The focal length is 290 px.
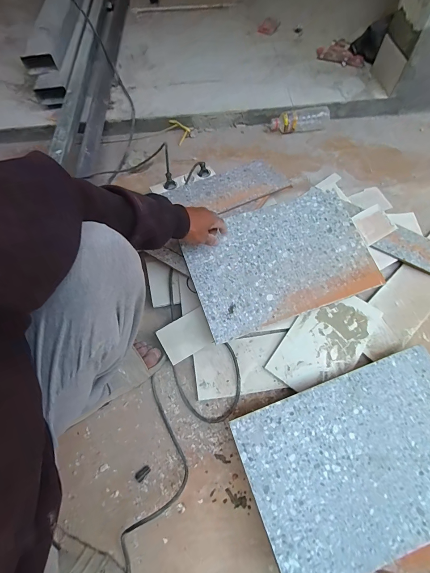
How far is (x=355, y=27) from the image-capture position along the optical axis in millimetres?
1122

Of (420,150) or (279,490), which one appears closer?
(279,490)

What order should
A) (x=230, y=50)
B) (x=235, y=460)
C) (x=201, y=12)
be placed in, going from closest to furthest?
(x=235, y=460) < (x=230, y=50) < (x=201, y=12)

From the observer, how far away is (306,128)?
0.917m

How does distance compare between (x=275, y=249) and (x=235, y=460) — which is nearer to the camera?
(x=235, y=460)

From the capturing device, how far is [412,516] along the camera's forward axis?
436 millimetres

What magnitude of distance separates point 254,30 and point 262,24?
0.045 metres

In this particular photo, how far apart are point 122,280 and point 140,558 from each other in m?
0.484

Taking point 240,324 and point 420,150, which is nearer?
point 240,324

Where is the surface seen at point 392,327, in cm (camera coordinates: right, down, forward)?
(36.9, 8.5, 59.5)

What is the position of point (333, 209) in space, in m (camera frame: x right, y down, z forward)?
(0.274, -0.177, 0.661)

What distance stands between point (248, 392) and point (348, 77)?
1069 mm

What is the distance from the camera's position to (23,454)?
20.0cm

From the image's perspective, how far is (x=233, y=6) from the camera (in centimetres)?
118.3

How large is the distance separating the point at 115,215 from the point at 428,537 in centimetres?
64.3

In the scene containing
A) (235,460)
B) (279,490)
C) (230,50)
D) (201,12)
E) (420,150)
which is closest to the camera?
(279,490)

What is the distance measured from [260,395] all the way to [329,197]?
471 millimetres

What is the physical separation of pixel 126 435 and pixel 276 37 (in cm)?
140.4

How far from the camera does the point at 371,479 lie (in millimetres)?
455

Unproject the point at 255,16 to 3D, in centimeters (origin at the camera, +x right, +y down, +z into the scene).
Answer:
(16.1, -106.4, 112.7)

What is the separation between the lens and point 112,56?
106.0cm

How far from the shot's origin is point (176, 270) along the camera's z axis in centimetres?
64.0

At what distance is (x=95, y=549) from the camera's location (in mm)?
468
